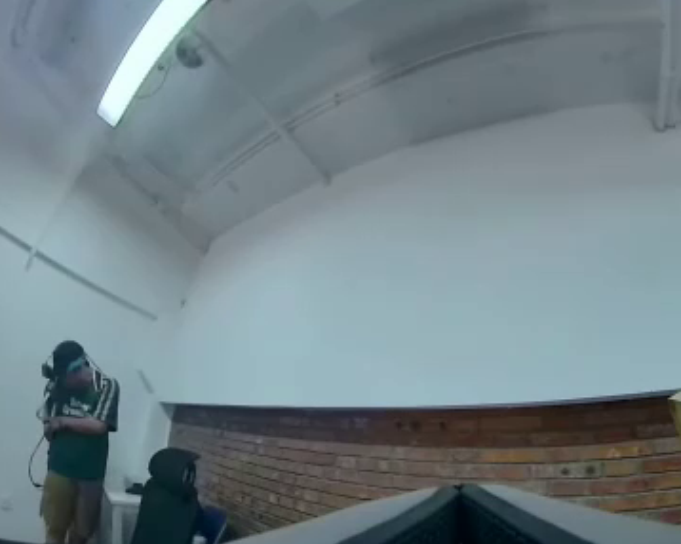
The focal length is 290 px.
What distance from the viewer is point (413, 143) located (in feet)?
6.436

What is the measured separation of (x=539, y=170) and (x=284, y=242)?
1.691m

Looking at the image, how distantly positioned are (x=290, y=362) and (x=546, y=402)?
3.936 feet

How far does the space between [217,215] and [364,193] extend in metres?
1.703

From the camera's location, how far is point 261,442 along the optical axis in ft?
4.960

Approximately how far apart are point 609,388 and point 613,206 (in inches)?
31.47

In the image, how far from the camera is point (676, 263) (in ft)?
1.895

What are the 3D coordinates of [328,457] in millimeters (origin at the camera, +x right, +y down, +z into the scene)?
(-109, 831, 1184)

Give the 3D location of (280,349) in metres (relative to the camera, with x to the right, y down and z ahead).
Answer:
(-0.332, 0.397, 1.571)

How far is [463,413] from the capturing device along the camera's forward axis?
0.911 metres

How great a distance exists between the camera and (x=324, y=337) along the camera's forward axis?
1.404m

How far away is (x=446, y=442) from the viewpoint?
35.01 inches

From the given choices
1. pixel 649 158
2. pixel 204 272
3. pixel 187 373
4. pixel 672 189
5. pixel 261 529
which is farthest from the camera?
pixel 204 272

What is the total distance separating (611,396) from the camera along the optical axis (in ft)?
1.722

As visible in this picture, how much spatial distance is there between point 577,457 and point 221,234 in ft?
11.329

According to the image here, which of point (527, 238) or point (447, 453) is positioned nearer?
point (447, 453)

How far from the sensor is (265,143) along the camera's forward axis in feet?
7.442

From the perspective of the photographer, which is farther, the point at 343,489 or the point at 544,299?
the point at 343,489

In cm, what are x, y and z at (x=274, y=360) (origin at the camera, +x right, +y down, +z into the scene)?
(-36.5, 45.3, 155.3)

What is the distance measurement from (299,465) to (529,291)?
1.327 meters

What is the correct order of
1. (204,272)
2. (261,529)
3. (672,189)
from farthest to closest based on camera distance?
(204,272), (261,529), (672,189)

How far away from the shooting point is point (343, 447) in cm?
116.1
